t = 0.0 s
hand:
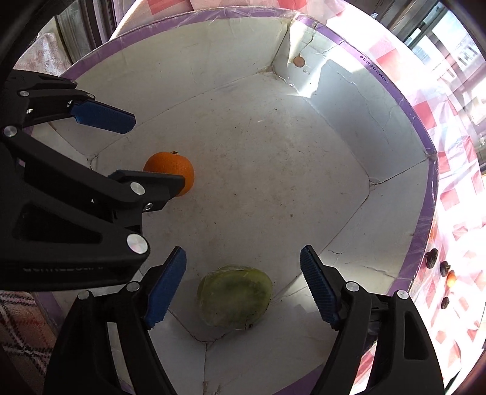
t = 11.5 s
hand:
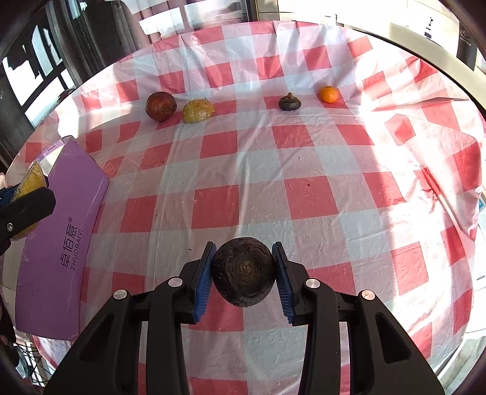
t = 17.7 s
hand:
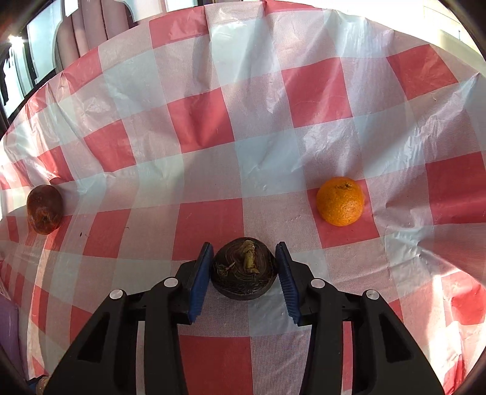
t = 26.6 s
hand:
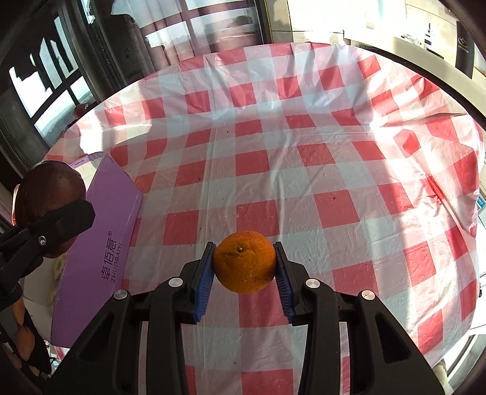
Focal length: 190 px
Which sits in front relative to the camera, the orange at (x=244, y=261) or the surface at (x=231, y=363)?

the orange at (x=244, y=261)

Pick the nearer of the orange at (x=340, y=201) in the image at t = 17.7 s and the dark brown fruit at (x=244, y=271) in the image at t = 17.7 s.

the dark brown fruit

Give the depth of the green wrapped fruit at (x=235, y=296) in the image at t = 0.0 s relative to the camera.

130 mm

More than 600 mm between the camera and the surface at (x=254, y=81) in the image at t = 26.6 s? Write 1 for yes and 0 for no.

0

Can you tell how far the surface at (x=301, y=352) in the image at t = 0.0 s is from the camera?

78 mm

